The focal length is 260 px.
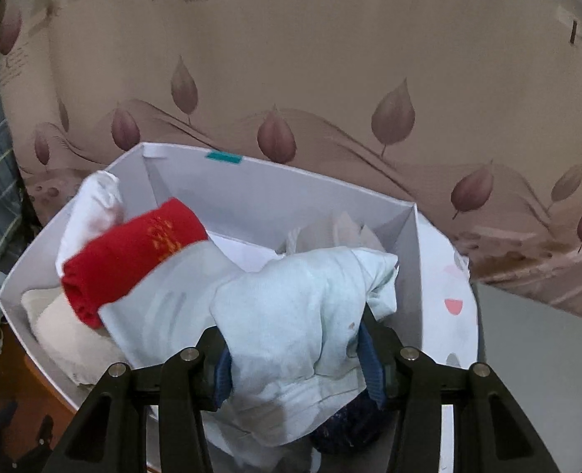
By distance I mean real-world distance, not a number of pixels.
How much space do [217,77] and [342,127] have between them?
0.608 ft

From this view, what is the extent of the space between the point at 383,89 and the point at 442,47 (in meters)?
0.09

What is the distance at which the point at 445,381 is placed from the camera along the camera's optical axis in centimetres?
6.1

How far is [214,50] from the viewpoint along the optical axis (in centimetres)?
25.9

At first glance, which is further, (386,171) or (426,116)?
(386,171)

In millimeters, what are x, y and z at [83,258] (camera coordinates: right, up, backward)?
(-121, -12, -113)

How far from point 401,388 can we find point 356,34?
309mm

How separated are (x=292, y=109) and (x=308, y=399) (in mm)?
319

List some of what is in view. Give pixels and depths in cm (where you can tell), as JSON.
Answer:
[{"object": "grey lid", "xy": [537, 373]}, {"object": "white box", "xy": [259, 177], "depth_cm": 23.9}, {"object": "red rolled garment", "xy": [130, 256], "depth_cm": 13.7}]

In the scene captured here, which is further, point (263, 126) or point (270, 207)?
point (263, 126)

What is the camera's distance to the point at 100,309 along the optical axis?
10.6 centimetres

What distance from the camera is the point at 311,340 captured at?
0.10 meters

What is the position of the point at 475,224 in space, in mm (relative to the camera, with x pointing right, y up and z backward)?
(303, 21, -343)

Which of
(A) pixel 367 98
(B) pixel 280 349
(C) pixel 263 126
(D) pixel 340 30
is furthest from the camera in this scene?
(C) pixel 263 126

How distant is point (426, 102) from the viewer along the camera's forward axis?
0.24m

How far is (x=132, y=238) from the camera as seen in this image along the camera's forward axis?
0.471 feet

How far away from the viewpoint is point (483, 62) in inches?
6.84

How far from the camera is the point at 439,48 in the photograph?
18.8 cm
